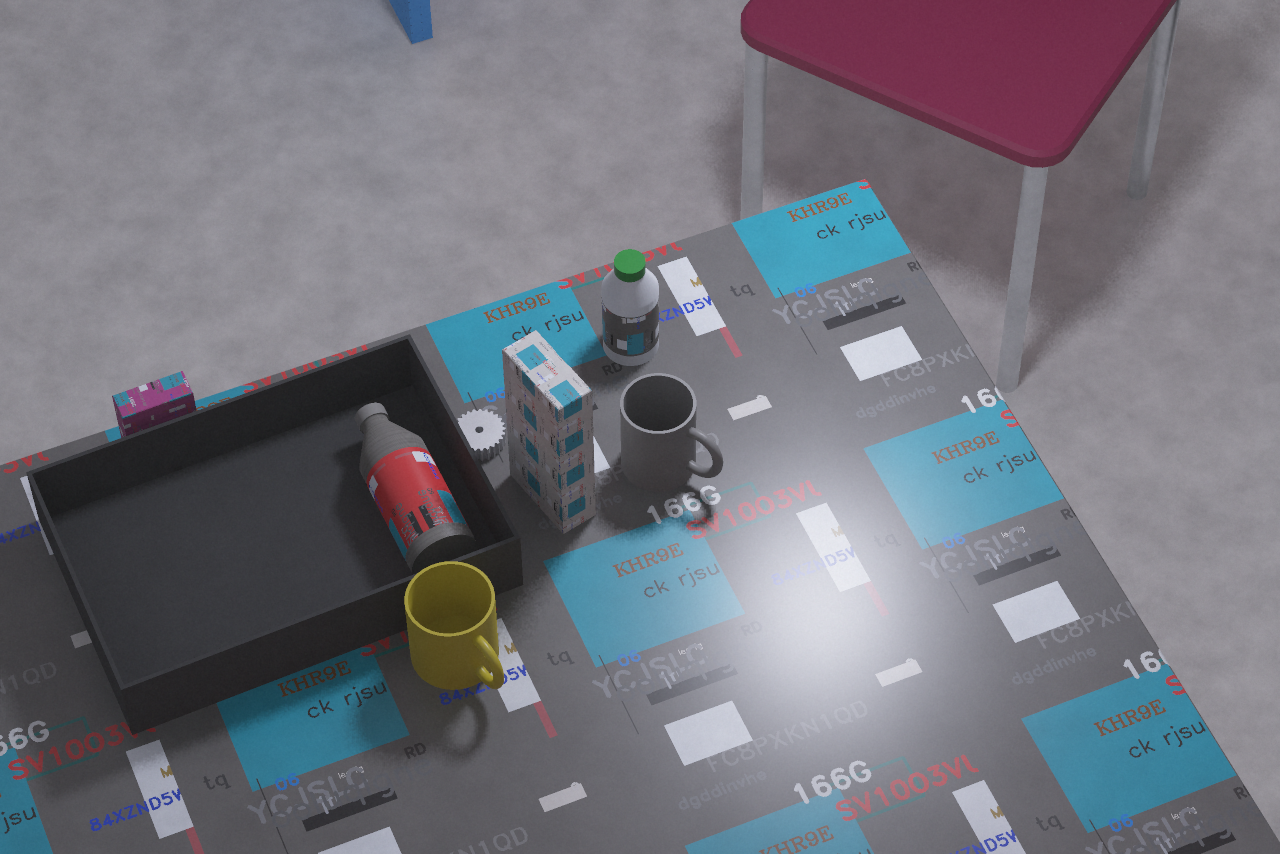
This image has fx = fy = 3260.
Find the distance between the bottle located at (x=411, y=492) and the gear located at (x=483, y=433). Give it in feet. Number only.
0.4
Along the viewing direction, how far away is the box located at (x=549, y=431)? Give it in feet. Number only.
9.6
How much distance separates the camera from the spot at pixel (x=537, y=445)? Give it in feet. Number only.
9.7
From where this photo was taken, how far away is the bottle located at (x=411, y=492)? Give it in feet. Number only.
9.8
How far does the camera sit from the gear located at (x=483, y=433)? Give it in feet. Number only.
10.1
